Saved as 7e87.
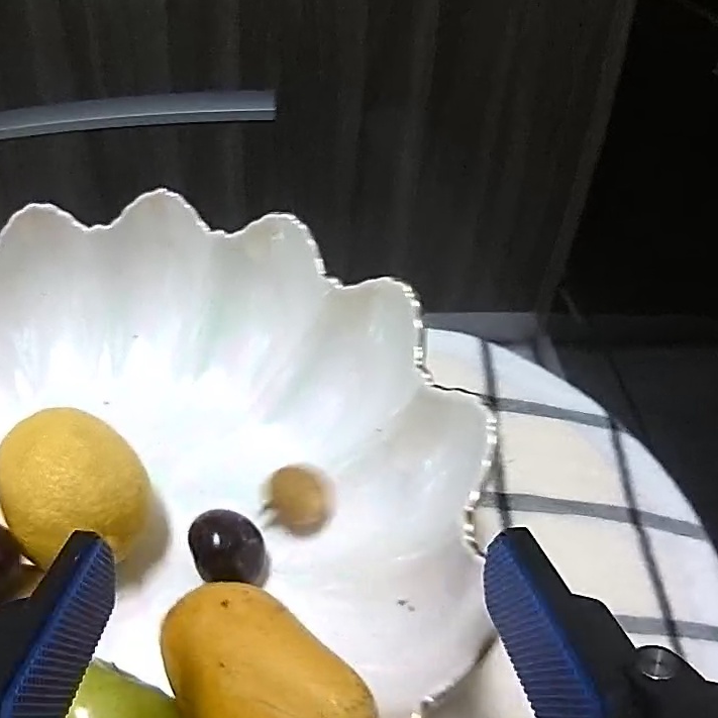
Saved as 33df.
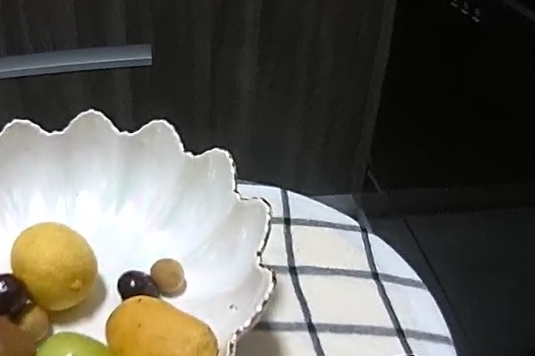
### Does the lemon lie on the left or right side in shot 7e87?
Left.

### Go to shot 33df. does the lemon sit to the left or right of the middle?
Left.

